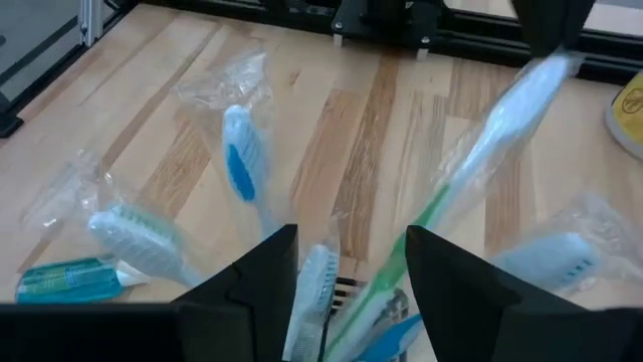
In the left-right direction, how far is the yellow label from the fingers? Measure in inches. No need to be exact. About 11 inches right, I think.
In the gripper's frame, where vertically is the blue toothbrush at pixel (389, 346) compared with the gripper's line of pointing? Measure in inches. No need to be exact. That's 2 inches down, gripper frame.
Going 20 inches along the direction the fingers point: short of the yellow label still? no
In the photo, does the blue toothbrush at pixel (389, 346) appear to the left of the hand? no
